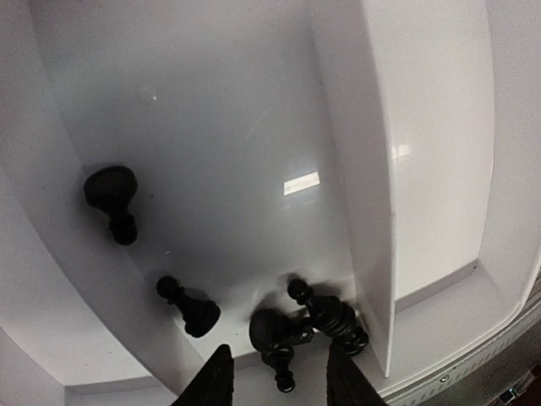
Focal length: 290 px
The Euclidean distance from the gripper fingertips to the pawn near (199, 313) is 1.3 in.
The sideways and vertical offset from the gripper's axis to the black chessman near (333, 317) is 0.8 in right and 0.2 in up.
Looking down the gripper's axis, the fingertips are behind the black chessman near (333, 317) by 0.7 in.
